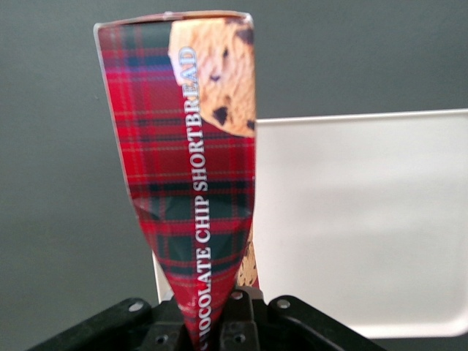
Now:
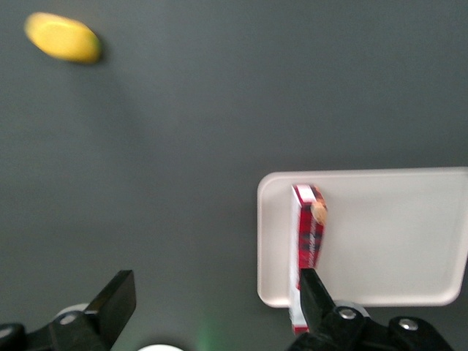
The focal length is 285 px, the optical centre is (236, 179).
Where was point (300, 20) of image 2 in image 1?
out of view
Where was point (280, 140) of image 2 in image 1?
hidden
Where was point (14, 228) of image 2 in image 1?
out of view
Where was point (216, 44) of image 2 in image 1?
out of view
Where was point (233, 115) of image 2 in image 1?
hidden
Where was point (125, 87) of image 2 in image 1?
out of view
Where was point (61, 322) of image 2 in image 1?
on the gripper
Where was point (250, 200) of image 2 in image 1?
hidden
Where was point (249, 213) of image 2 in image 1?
hidden
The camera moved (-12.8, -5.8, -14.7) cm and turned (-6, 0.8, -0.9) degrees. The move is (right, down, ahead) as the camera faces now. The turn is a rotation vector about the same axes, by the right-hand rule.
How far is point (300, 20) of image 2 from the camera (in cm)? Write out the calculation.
In image 1: out of view, so can't triangulate
Depth ≈ 41.4 cm
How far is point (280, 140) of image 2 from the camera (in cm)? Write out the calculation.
In image 1: hidden, so can't triangulate
Depth ≈ 47.5 cm
